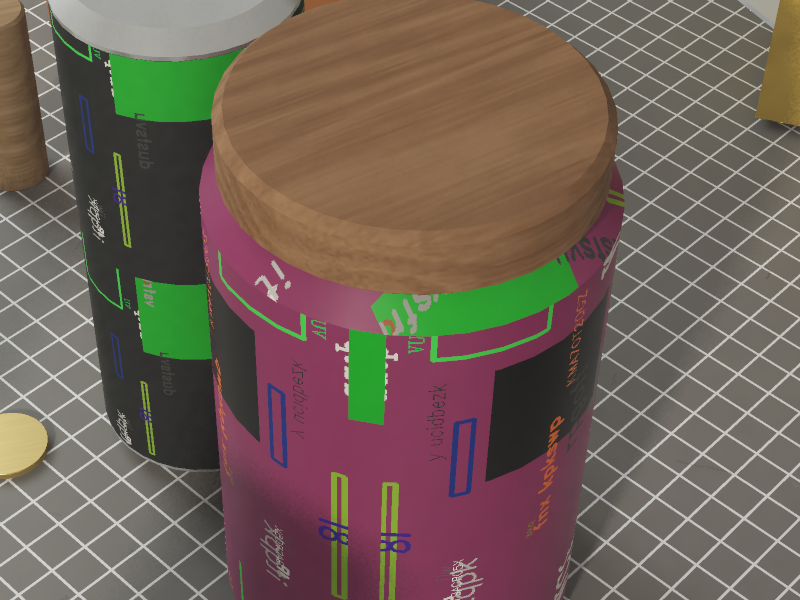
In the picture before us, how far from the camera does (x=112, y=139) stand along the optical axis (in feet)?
1.158

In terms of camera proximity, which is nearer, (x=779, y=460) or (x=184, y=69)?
(x=184, y=69)

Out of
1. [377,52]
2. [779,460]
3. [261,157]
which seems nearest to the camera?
[261,157]

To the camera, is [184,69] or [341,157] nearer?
[341,157]

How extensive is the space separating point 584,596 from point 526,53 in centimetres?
14.3

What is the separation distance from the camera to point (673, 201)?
0.507 m

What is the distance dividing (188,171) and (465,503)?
9.1 cm

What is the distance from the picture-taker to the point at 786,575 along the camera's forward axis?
409 mm

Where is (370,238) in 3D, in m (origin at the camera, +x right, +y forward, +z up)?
(-0.005, 0.287, 0.010)

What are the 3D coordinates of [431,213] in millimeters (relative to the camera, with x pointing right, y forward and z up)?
(5, 289, 15)

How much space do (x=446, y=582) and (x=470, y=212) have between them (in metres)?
0.093

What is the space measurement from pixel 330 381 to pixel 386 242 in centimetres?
3.5

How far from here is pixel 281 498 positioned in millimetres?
340

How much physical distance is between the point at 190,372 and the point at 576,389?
107 millimetres

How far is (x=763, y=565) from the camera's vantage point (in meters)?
0.411

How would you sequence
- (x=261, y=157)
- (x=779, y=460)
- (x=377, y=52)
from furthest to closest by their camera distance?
(x=779, y=460)
(x=377, y=52)
(x=261, y=157)

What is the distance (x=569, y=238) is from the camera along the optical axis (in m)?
0.301

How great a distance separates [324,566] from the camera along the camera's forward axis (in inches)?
13.68

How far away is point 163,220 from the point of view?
364mm

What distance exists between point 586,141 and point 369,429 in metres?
0.066

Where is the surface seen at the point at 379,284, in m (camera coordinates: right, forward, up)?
(-0.004, 0.293, 0.003)

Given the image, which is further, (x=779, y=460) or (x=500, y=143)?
(x=779, y=460)

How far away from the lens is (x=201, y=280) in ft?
1.237
